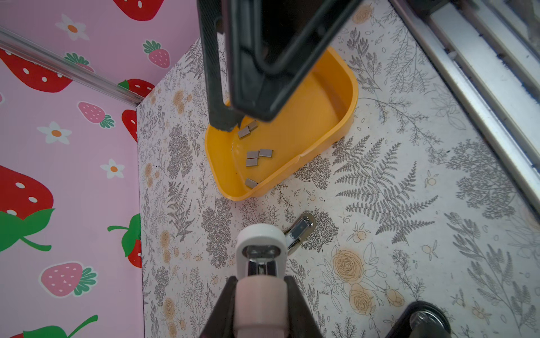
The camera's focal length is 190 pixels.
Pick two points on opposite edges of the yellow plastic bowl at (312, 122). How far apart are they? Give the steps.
True size ~ 24.4 cm
Opposite edges: (213, 175), (356, 82)
Apparent size = sqrt((356 - 213)**2 + (175 - 82)**2) = 171 px
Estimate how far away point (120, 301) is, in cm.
48.7
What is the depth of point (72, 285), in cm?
42.9
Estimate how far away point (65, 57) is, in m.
0.55
